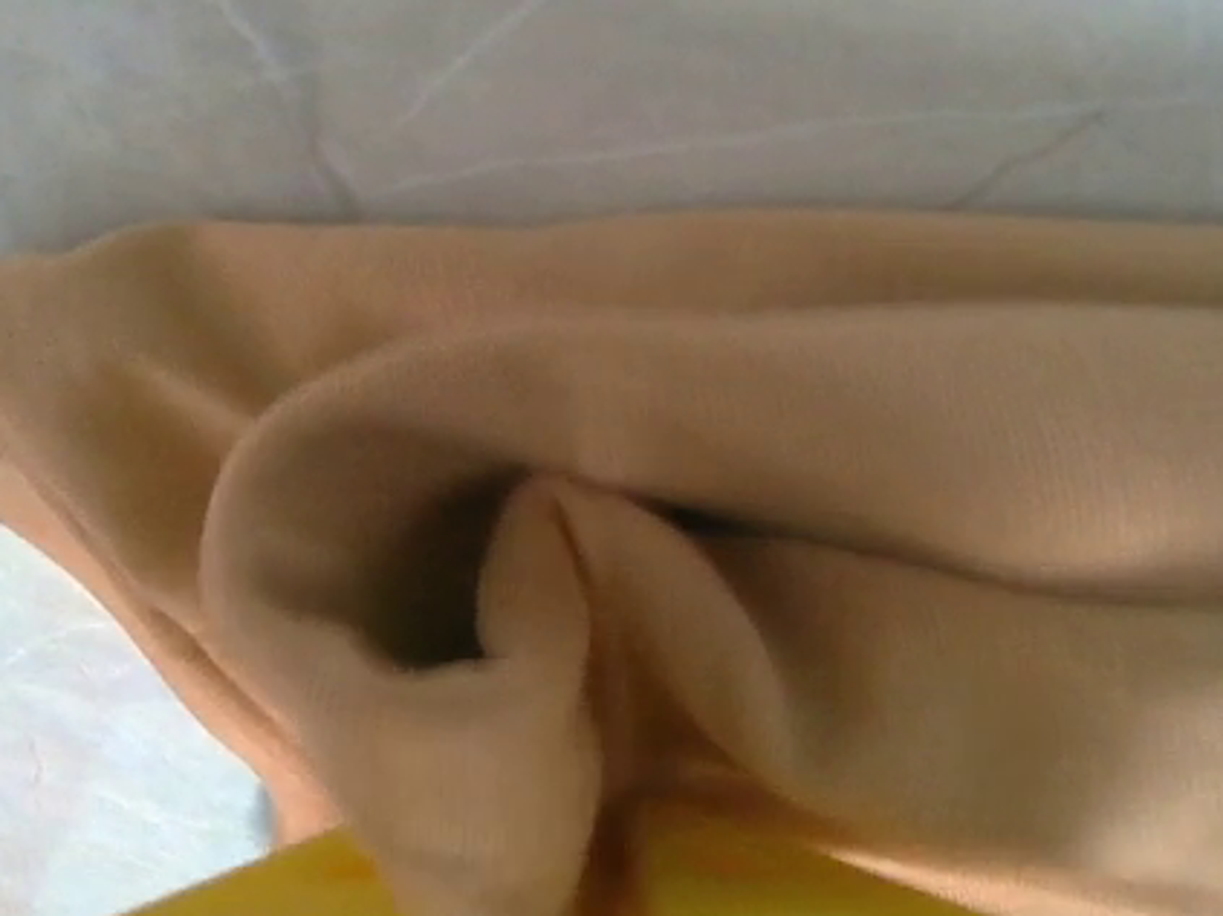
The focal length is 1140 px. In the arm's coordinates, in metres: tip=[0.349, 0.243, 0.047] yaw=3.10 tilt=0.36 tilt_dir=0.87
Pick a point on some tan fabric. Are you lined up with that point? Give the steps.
Tan fabric: pixel (1004, 550)
Spot straight below the gripper: (536, 859)
Offset right in the image ≈ 0.031 m
Offset up in the image ≈ 0.026 m
Image right, in the arm's axes = (cos(yaw), sin(yaw)) = (cos(3.10), sin(3.10)) = (-0.999, 0.042)
Image up, in the arm's axes = (-sin(yaw), cos(yaw)) = (-0.042, -0.999)
Move = offset right * image right + offset up * image up = 0.031 * (-0.999, 0.042) + 0.026 * (-0.042, -0.999) = (-0.032, -0.025) m
New position = tip + move = (0.349, 0.243) + (-0.032, -0.025) = (0.317, 0.218) m
Length of the move = sqrt((-0.032)^2 + (-0.025)^2) = 0.041 m
Lined up (within 0.02 m)? 0.041 >= 0.02, so no
